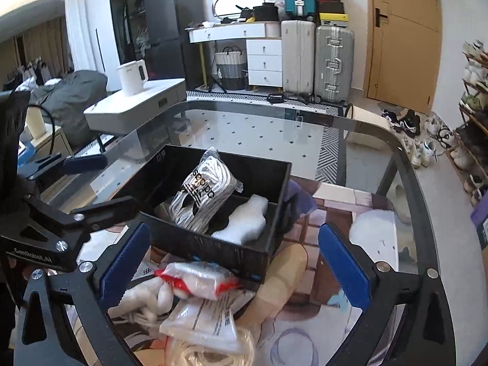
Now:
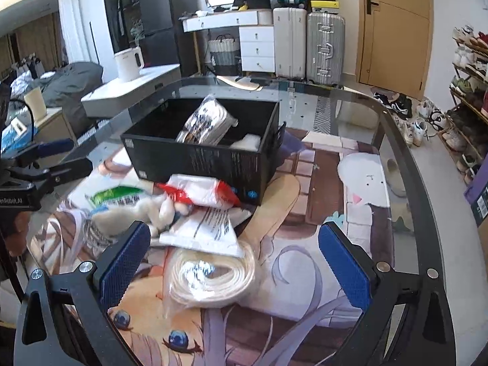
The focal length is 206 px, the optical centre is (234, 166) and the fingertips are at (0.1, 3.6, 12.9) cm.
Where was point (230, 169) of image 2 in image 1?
[232, 259]
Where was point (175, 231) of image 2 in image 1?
[174, 318]
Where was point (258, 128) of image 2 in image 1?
[265, 189]
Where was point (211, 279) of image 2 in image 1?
[210, 363]
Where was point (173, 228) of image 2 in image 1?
[172, 313]
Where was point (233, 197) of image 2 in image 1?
[234, 285]
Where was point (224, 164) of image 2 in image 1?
[226, 254]
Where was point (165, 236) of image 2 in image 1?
[165, 324]
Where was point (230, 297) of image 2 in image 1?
out of view
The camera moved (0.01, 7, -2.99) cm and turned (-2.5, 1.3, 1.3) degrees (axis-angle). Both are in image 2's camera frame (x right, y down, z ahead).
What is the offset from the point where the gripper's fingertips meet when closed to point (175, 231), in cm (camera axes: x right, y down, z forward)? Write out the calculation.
In image 1: (174, 318)
Lens distortion: too large to triangulate
Depth ≈ 17.3 cm
Right of the camera ≈ -5.3 cm
Down from the camera ≈ 5.8 cm
From the fingertips = (right, down, depth) − fingertips = (-5.3, 5.8, 17.3) − (0.1, 3.6, 12.9) = (-5.4, 2.2, 4.4) cm
Is that point where the fingertips would close? no
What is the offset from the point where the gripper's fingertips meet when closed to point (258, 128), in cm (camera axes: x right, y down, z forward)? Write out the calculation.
In image 1: (265, 189)
Lens distortion: small
Without the rotation = (265, 189) rotated by (2.5, -1.3, -1.3) degrees = (261, 179)
Disparity in y = 179 − 128 = 51 px
Pixels from centre = 179 − 166 = 13 px
Depth = (focal length × move down − pixels from centre × move ahead) ÷ disparity = (206 × 7 − 13 × (-2.99)) ÷ 51 = (1442 − (-38.87)) ÷ 51 = 1480.87 ÷ 51 = 29.0 cm
Right of the camera ≈ 3.4 cm
Down from the camera ≈ -5.5 cm
From the fingertips = (right, down, depth) − fingertips = (3.4, -5.5, 29.0) − (0.1, 3.6, 12.9) = (3.3, -9.1, 16.1) cm
Is that point where the fingertips would close? no
